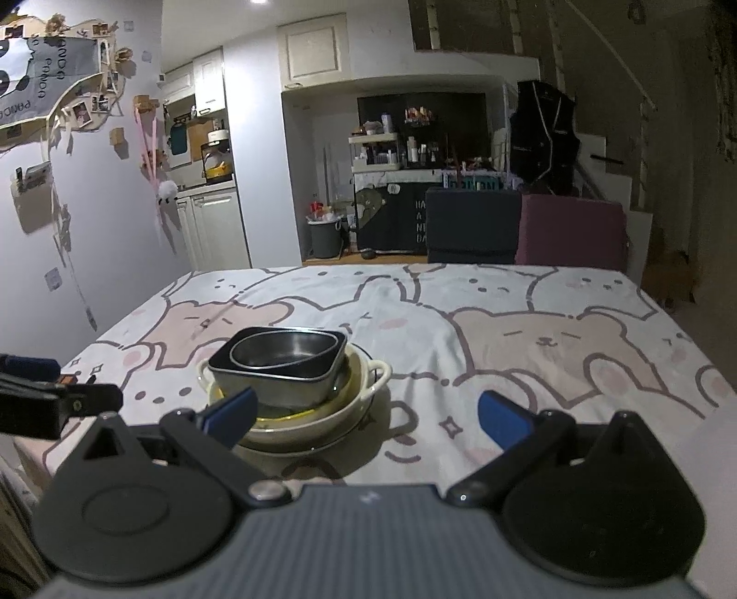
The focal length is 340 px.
<question>What is the depth value of the surface at column 319, row 110?
A) 1.35 m
B) 2.33 m</question>
<answer>B</answer>
<question>How much is the distance from the surface at column 520, row 35 to the surface at column 540, row 65?
A) 0.12 m
B) 0.23 m</question>
<answer>B</answer>
<question>Find the distance between the surface at column 382, row 439 and the surface at column 523, row 284.
A) 0.81 m
B) 1.37 m
C) 0.48 m</question>
<answer>C</answer>
<question>Who is nearer to the camera, the surface at column 382, row 439 or the surface at column 569, row 223?
A) the surface at column 569, row 223
B) the surface at column 382, row 439</question>
<answer>B</answer>
<question>Estimate depth: the surface at column 523, row 284.
A) 1.14 m
B) 0.23 m
C) 0.67 m
D) 0.39 m</question>
<answer>C</answer>
<question>Depth of the surface at column 520, row 35 from the viewer?
A) 3.05 m
B) 1.46 m</question>
<answer>B</answer>
<question>Which has more distance from the camera: the surface at column 540, row 65 or the surface at column 185, row 180?
A) the surface at column 540, row 65
B) the surface at column 185, row 180</question>
<answer>B</answer>
